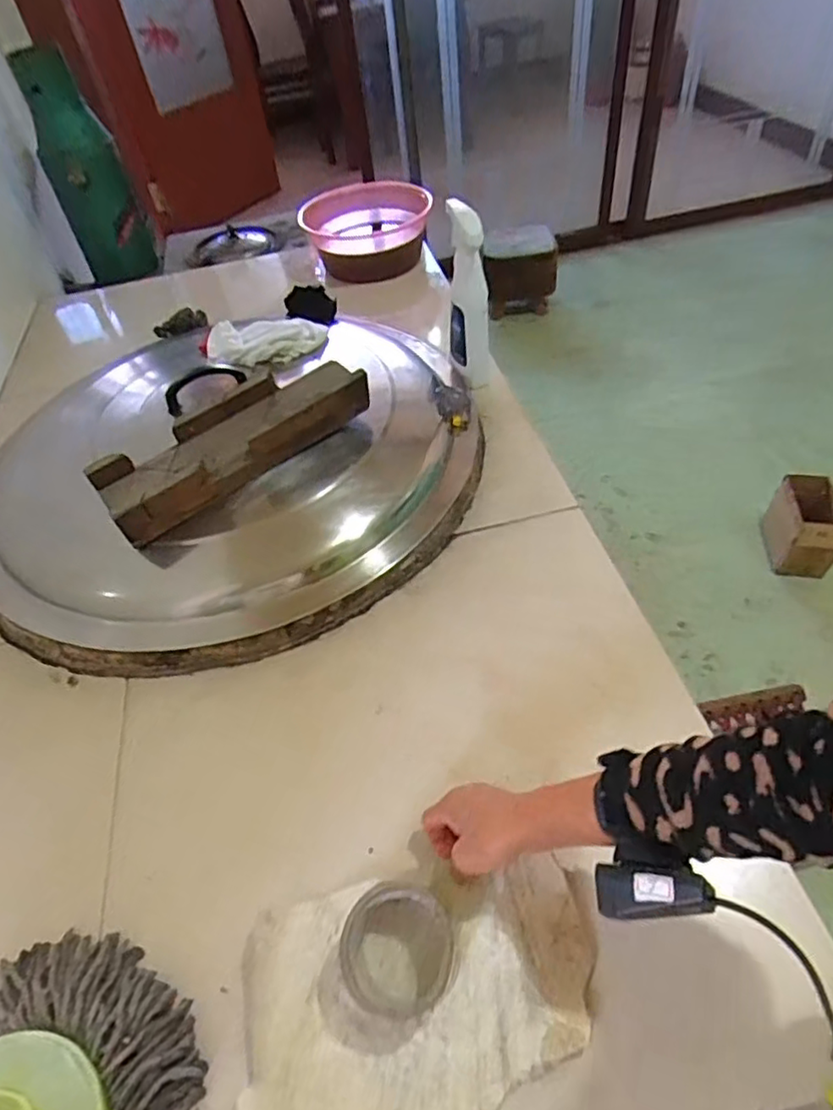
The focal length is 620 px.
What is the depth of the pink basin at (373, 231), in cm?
138.3
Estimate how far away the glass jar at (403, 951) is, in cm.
48.6
